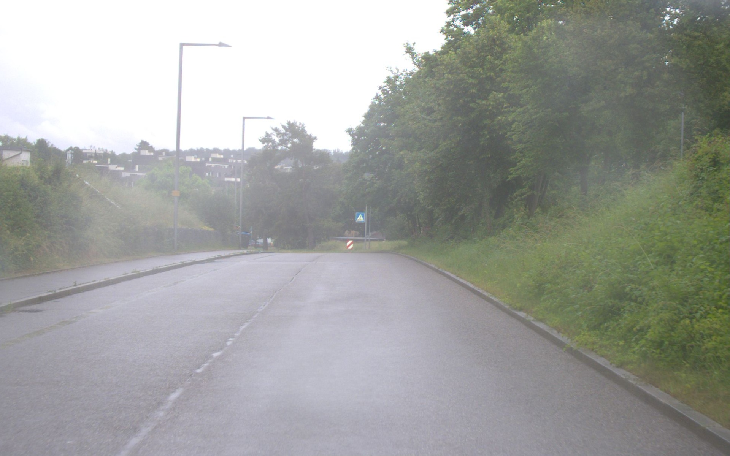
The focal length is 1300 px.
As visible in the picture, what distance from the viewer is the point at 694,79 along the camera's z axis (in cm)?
3041

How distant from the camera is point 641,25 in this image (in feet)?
102

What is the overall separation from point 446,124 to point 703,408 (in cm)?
3815

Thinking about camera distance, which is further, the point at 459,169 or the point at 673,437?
the point at 459,169

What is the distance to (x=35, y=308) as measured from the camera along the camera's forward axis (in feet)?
65.6

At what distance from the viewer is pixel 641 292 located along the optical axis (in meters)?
14.2

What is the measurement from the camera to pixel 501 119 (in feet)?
150

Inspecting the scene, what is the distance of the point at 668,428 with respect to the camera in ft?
30.1

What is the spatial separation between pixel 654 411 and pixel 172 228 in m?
39.8

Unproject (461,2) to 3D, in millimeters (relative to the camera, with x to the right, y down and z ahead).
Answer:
(4897, -10841, 64371)

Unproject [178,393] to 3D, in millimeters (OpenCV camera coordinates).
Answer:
(-1526, 1394, 10773)

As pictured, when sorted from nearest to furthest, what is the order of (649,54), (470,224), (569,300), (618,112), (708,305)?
(708,305), (569,300), (649,54), (618,112), (470,224)

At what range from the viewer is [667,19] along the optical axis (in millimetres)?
31668

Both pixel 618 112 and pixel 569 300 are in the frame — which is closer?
pixel 569 300

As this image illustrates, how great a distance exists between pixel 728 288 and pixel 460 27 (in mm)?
51972

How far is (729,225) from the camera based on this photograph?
14680mm

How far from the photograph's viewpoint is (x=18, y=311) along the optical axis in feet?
64.4

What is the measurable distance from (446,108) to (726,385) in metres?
48.3

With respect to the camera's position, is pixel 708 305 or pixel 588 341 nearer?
pixel 708 305

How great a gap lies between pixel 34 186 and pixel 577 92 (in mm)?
15130

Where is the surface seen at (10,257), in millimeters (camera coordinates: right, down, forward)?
(-7058, 680, 26138)

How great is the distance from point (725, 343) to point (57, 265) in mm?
21305

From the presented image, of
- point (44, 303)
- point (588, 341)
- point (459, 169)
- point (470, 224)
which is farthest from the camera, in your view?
point (470, 224)
